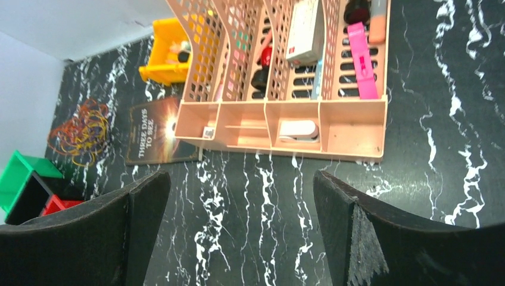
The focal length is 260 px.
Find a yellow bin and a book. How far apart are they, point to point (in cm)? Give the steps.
Yellow bin: pixel (167, 74), depth ~ 54.5 cm
Book: pixel (155, 148), depth ~ 56.4 cm
Difference across the image ~ 16.1 cm
Depth difference = 56.4 - 54.5 = 1.9 cm
Distance = sqrt(difference across the image**2 + depth difference**2) = sqrt(16.1**2 + 1.9**2) = 16.2 cm
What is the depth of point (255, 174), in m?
0.460
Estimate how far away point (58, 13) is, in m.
0.655
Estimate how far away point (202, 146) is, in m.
0.484
